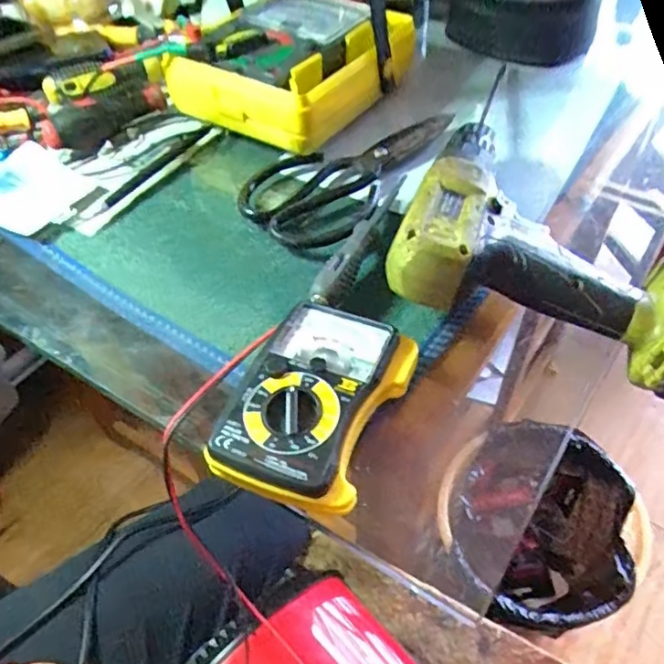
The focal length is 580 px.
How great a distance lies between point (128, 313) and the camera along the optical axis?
39.1 centimetres

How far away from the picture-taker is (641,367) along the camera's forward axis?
12.82 inches

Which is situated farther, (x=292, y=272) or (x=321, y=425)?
(x=292, y=272)

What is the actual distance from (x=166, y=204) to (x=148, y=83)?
143 mm

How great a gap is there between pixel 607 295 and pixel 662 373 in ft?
0.173

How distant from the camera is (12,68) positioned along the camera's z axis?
52.3cm

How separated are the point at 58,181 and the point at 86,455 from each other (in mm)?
775

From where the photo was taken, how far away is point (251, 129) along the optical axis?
47.8cm

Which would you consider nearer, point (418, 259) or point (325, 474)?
point (325, 474)

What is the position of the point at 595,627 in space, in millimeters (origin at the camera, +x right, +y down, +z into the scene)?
(401, 450, 843)

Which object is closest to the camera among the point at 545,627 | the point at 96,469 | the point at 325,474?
the point at 325,474

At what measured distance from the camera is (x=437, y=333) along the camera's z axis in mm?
363

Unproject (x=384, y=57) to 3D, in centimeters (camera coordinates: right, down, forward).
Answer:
(4.3, -22.2, 47.8)

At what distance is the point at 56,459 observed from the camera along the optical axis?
1092 millimetres

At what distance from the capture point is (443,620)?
52.6cm

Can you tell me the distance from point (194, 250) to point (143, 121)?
0.510 feet

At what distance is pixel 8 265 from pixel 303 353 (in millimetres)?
246

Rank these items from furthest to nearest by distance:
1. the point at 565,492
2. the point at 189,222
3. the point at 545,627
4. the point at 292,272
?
the point at 565,492
the point at 545,627
the point at 189,222
the point at 292,272

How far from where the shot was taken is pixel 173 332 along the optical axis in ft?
1.246

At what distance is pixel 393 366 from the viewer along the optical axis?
0.314 metres

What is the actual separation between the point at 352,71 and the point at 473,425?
1.861 feet

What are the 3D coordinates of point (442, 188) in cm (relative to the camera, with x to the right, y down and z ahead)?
(6.8, -8.7, 35.4)

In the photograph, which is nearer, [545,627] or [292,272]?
[292,272]
